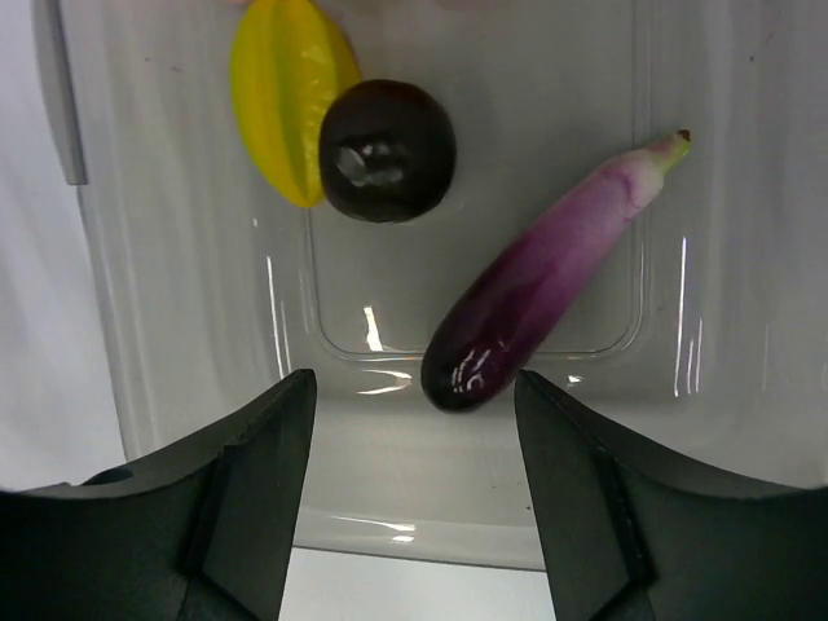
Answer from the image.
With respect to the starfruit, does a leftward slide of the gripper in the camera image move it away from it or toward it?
Toward it
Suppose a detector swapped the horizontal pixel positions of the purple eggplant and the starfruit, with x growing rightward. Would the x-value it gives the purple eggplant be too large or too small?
Too small
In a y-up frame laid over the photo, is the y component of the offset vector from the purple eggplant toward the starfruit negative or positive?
Positive
